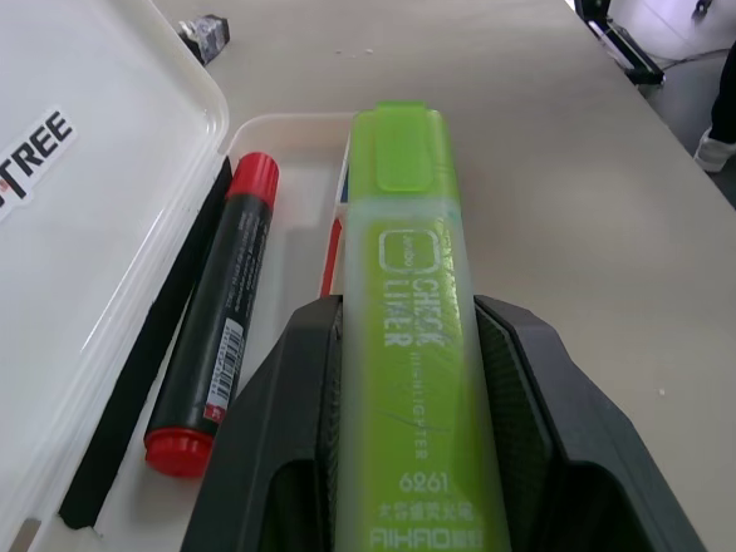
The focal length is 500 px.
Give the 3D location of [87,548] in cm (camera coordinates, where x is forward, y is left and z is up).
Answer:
(10.8, 6.2, -6.1)

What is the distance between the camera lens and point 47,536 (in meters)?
0.10

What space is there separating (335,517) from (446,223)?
0.192ft

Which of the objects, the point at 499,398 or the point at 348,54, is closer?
the point at 499,398

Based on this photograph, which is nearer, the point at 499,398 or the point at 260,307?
the point at 499,398

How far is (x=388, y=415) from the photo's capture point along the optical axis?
0.07 meters

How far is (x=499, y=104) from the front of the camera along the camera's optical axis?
247 mm

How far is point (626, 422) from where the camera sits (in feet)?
0.20

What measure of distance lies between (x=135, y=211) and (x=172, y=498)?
87mm

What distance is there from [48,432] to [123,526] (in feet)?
0.09

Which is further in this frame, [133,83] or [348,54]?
[348,54]

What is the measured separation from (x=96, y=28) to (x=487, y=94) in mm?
178

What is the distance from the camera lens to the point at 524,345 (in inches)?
2.92

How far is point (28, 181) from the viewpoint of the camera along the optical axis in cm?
12.6

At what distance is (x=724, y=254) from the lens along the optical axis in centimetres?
17.2

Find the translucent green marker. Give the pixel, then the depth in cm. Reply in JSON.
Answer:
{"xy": [411, 341], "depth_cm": 8.3}

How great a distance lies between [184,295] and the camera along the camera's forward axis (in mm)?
158

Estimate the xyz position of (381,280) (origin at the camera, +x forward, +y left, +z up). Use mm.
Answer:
(93, -2, -1)
